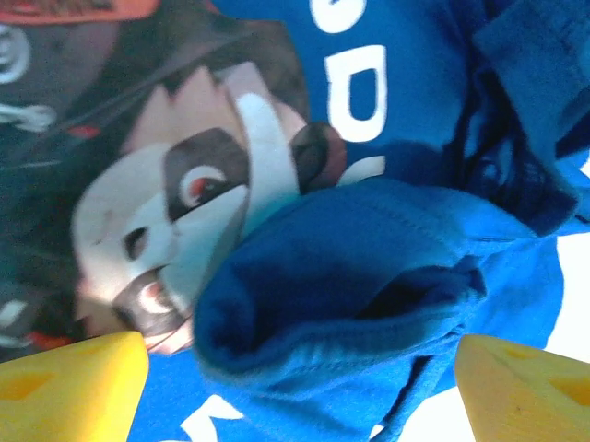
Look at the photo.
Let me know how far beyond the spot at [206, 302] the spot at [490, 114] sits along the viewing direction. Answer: about 0.05 m
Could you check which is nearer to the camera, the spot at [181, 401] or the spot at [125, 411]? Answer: the spot at [125, 411]
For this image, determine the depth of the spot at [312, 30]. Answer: about 0.09 m
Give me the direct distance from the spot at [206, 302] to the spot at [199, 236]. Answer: about 0.02 m
